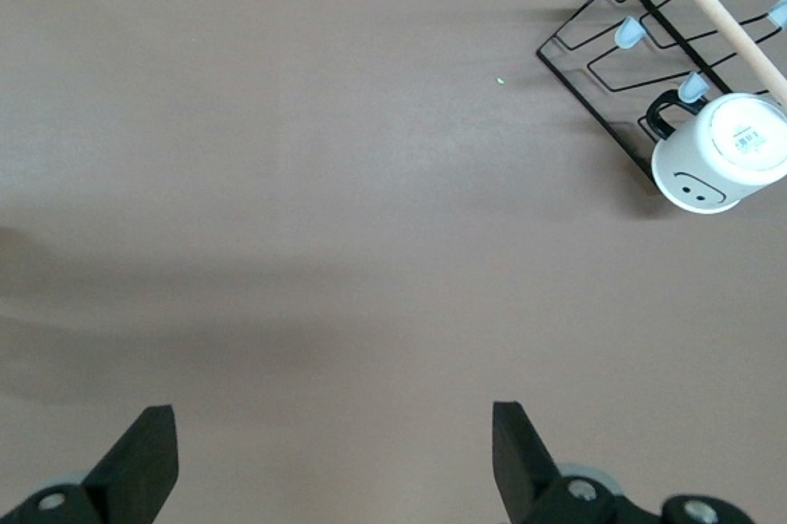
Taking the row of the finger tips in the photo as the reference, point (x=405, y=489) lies below it.
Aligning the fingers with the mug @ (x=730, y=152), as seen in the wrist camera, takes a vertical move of 3.2 inches up.
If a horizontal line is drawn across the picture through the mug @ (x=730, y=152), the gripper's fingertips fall below it.
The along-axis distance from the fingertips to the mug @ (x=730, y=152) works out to 11.8 inches.
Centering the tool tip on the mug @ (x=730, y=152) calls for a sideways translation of 12.6 inches to the right.
